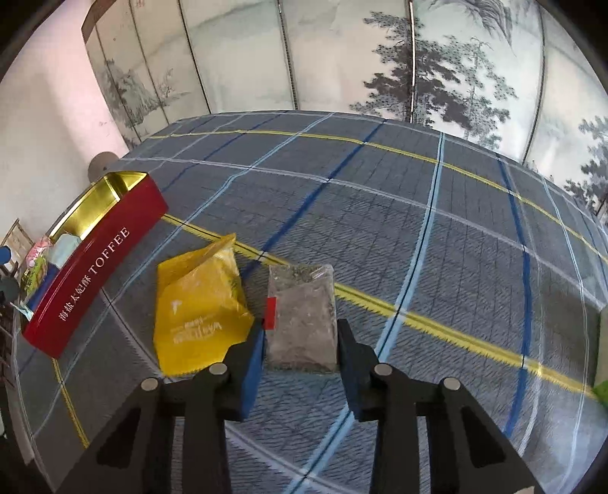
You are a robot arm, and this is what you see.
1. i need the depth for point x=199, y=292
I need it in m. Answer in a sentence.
The distance from the camera to point x=199, y=292 is 0.135 metres.
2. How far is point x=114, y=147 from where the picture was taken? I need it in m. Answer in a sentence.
Along the camera's viewing axis, point x=114, y=147 is 2.005 metres out.
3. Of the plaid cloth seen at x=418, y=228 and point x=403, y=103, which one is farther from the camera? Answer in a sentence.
Of point x=403, y=103 and the plaid cloth seen at x=418, y=228, the more remote from the camera is point x=403, y=103.
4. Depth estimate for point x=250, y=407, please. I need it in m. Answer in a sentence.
The camera sees point x=250, y=407 at a depth of 0.069 metres.
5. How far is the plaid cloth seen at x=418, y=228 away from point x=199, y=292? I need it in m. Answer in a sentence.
The vector from the plaid cloth seen at x=418, y=228 to point x=199, y=292 has a length of 0.168 metres.
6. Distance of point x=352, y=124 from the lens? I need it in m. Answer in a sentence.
The z-distance from the camera to point x=352, y=124 is 0.323 metres.
